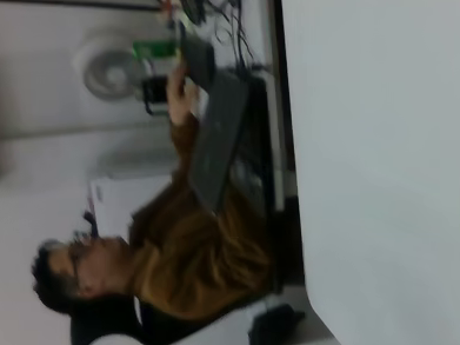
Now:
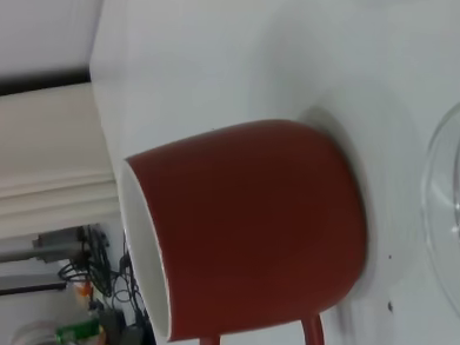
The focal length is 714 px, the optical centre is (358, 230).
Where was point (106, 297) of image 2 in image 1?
[193, 23]
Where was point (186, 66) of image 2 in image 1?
out of view
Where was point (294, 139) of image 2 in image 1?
out of view
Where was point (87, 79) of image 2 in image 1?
out of view
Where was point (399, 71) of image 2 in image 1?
out of view
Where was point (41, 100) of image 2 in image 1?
out of view
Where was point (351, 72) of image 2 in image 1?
out of view
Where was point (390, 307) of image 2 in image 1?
out of view
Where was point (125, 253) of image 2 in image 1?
out of view
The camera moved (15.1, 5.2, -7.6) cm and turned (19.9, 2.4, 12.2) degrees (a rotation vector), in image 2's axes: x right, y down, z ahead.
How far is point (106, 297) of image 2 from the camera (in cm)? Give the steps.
Match in image 1: (193, 23)
Lens distortion: small
Corrected for the turn = (193, 23) rotated by (-19.9, -2.4, -12.2) degrees = (153, 316)
Parallax in x = 153 - 106 = 47 px
Pixels from centre = 153 - 358 = -205 px
Depth = (focal length * move right - pixels from centre * move ahead) / parallax = (714 * 15.1 - (-205) * (-7.6)) / 47 = (10781.4 - 1558) / 47 = 9223.4 / 47 = 196.2 cm
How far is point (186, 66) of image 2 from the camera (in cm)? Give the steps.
Match in image 1: out of view, so can't triangulate
Depth by eye ≈ 51.4 cm
